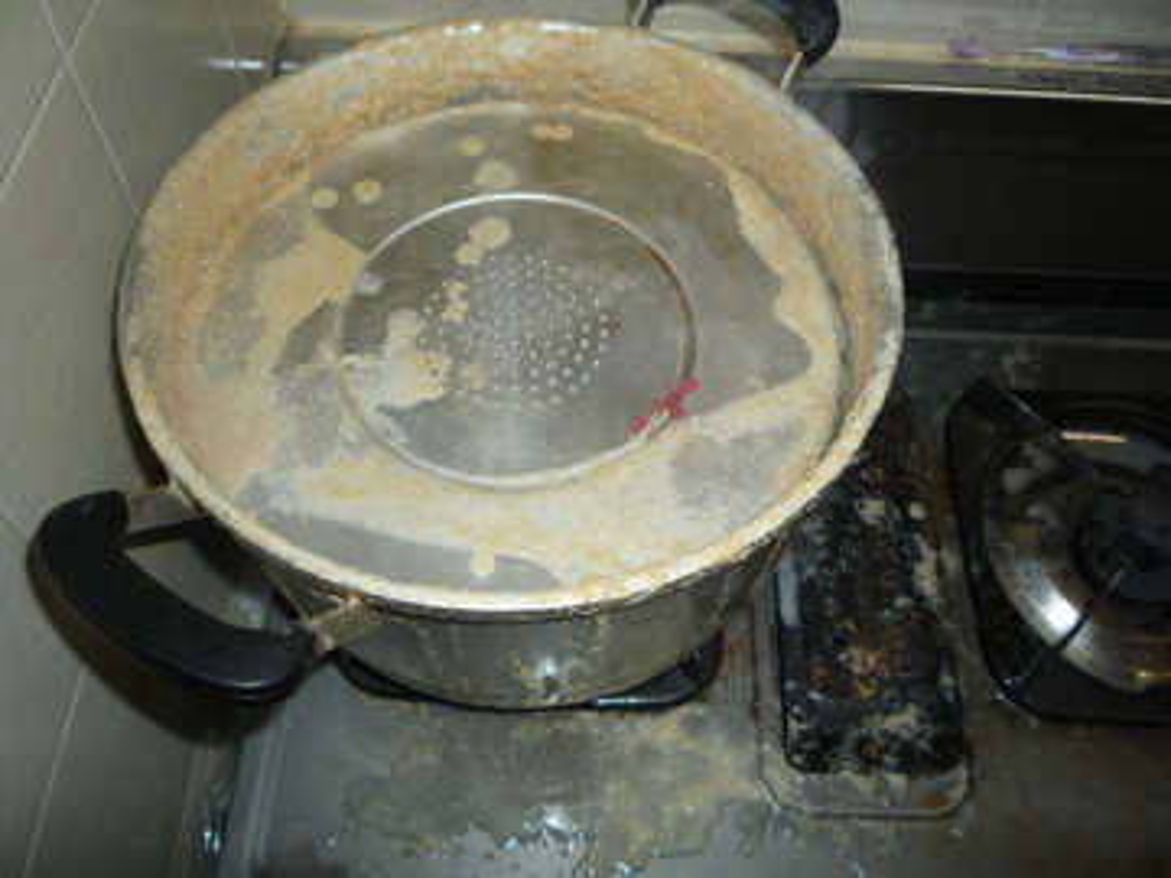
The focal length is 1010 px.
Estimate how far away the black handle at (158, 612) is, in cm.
41.1
